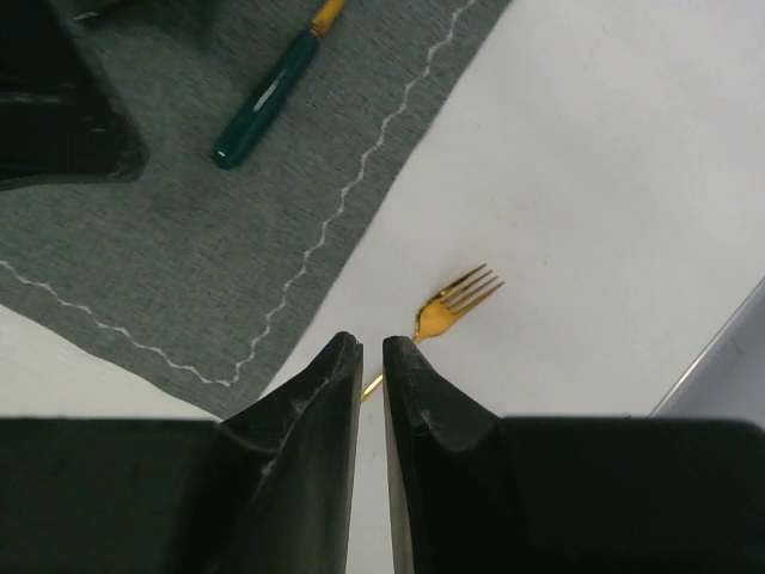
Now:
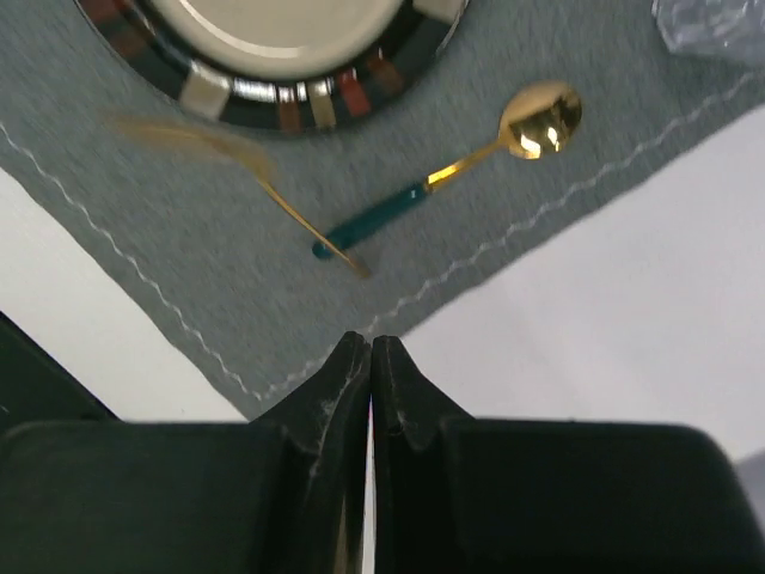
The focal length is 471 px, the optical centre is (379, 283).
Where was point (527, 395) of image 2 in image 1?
[533, 255]
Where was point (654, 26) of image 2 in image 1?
out of view
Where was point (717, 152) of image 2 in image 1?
out of view
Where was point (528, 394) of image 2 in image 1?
[534, 253]
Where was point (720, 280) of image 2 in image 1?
[679, 31]
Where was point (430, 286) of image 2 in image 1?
[369, 158]
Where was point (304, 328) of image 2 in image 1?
[243, 270]
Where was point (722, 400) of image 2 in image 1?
[743, 177]
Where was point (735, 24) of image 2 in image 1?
out of view
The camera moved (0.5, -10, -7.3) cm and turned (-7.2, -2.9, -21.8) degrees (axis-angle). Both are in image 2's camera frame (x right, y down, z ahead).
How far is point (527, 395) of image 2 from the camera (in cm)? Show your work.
Same point in image 1: (533, 255)
Lens distortion: small
Without the rotation = (533, 255) rotated by (7.2, 2.9, 21.8) degrees = (571, 261)
Shift in y = 261 - 395 = -134 px
Pixels from centre = 261 - 283 = -22 px
Depth = (focal length * move down - pixels from centre * move ahead) / shift = (471 * (-10) - (-22) * (-7.3)) / (-134) = (-4710 - 160.6) / (-134) = -4870.6 / (-134) = 36.3 cm
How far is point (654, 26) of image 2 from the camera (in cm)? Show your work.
Same point in image 1: out of view, so can't triangulate
Depth by eye ≈ 26.1 cm
